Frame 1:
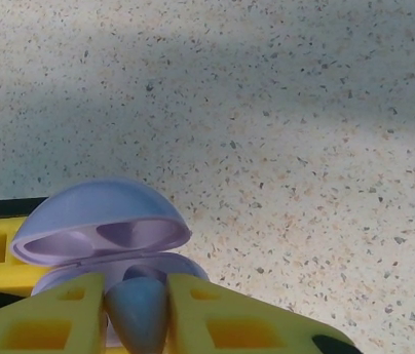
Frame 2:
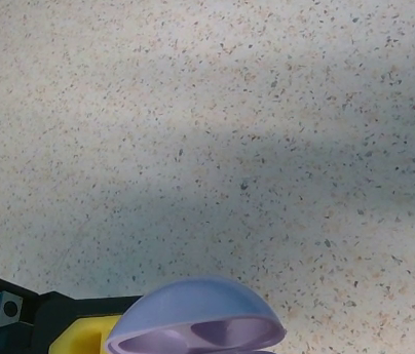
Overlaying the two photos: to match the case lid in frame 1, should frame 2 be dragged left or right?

left

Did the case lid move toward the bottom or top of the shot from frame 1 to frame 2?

bottom

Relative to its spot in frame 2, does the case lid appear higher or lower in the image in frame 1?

higher

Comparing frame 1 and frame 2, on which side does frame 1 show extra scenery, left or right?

right

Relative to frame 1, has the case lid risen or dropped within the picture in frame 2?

dropped

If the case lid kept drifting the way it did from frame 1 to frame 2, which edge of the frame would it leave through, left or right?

right

